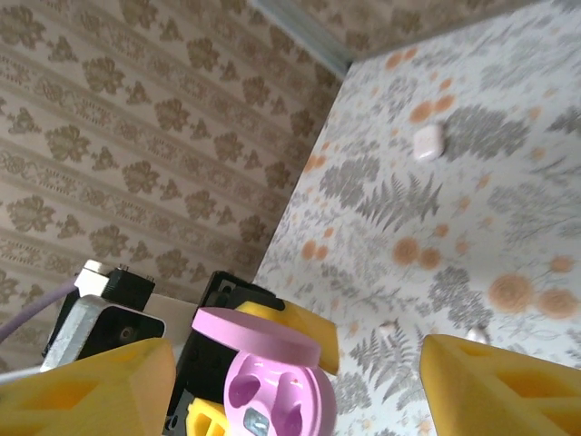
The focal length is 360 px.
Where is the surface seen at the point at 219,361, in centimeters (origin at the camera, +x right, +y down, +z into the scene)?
(-4.3, 8.3, 20.5)

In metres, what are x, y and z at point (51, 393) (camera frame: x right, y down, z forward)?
(-0.048, 0.035, 0.069)

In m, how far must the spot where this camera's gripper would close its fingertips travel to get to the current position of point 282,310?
0.083

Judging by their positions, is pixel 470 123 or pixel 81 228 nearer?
pixel 470 123

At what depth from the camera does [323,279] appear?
599mm

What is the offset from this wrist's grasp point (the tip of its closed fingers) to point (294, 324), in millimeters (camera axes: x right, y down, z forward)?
(-1, 15, 75)

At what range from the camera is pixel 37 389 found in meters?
0.067

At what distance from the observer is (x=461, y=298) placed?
0.400m

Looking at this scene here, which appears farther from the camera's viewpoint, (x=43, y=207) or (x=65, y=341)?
(x=43, y=207)

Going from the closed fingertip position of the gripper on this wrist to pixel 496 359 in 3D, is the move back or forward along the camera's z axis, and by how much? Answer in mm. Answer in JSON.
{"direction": "back", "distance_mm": 19}

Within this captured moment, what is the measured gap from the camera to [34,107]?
0.604 meters

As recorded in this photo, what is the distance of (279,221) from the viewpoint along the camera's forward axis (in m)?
0.875

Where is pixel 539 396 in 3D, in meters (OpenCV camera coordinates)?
(0.049, 0.036, 0.070)

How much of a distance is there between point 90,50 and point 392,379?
72.4 cm

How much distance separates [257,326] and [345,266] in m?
0.449

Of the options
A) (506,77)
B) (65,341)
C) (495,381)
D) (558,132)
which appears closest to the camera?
(495,381)

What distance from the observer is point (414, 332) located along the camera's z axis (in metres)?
0.428

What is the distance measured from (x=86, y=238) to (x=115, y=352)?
0.689 metres

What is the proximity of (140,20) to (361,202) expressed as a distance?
53.5cm

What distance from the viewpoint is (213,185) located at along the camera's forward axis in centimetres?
78.2

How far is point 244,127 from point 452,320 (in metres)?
0.586

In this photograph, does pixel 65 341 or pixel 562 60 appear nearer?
pixel 65 341

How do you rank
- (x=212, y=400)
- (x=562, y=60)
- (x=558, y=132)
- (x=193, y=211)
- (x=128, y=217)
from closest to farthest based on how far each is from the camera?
(x=212, y=400)
(x=558, y=132)
(x=562, y=60)
(x=128, y=217)
(x=193, y=211)

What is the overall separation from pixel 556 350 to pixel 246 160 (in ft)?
2.139

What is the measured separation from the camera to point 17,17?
57.5 cm

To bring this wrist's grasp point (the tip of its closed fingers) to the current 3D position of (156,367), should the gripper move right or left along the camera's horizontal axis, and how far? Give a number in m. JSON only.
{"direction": "left", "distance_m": 0.034}

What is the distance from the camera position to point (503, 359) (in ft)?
0.242
